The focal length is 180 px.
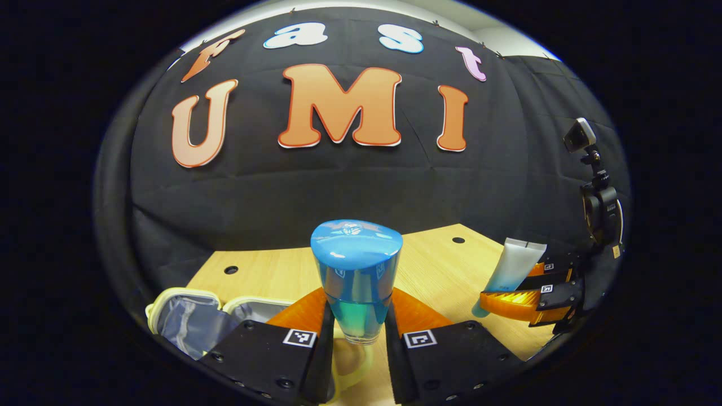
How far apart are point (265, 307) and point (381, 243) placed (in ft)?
1.211

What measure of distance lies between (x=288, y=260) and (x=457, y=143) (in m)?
0.794

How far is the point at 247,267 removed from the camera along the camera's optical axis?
1.598 feet

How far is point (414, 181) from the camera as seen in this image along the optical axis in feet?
2.084

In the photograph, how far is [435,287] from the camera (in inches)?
15.71

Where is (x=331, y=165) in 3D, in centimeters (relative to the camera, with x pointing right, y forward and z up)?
(-8.8, 53.7, 14.2)

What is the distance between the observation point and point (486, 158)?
24.60 inches

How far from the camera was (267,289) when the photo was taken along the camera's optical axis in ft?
1.317

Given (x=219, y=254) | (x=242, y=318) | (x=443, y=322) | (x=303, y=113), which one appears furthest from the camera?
(x=219, y=254)

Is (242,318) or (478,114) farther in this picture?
(478,114)

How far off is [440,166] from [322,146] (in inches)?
17.30

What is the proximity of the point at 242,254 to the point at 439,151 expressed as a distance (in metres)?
0.865

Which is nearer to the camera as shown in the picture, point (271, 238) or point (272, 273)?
point (272, 273)

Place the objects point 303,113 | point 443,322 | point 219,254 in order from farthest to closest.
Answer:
point 219,254, point 303,113, point 443,322

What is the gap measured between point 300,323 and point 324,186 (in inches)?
20.03

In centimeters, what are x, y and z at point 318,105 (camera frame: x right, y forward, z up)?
(-12.1, 43.9, 33.1)

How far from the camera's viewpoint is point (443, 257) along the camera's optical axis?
528mm

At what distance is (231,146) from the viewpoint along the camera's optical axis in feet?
1.367

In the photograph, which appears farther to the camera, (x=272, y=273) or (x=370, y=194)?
(x=370, y=194)

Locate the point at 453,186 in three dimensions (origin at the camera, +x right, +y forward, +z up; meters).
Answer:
(0.381, 0.672, 0.090)

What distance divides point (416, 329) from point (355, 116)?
564 millimetres

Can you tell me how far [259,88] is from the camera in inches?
14.31

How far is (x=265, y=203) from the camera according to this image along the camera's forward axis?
20.70 inches
